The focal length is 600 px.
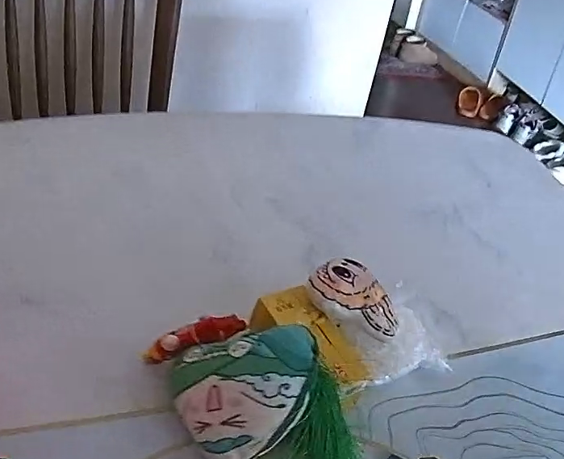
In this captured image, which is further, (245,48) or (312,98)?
(312,98)

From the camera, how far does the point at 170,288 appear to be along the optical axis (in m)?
0.37

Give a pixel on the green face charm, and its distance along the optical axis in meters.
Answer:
(247, 403), 0.262 meters

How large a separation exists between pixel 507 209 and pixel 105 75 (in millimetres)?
841

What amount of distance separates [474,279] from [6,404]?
0.33 meters

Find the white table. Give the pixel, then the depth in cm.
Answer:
(102, 201), 42.2 cm

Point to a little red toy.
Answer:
(194, 334)

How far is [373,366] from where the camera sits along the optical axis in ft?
1.05

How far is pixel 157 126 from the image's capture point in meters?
0.51

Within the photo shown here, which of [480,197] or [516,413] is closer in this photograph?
[516,413]

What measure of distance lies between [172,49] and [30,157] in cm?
70.1

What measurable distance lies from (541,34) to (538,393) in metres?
2.38

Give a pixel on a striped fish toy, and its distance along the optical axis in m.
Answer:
(356,294), 0.325 m

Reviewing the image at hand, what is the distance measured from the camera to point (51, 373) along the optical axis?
302 mm

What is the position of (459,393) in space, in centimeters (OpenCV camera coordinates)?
(11.1, 9.7, 35.0)

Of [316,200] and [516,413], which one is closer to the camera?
[516,413]

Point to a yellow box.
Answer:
[307, 322]

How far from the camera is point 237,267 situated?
396 mm

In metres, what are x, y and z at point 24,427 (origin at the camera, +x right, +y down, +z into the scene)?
(-0.129, 0.097, 0.273)

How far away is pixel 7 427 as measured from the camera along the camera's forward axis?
0.27m

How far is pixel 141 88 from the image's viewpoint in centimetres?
114.8

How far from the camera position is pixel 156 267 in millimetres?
381
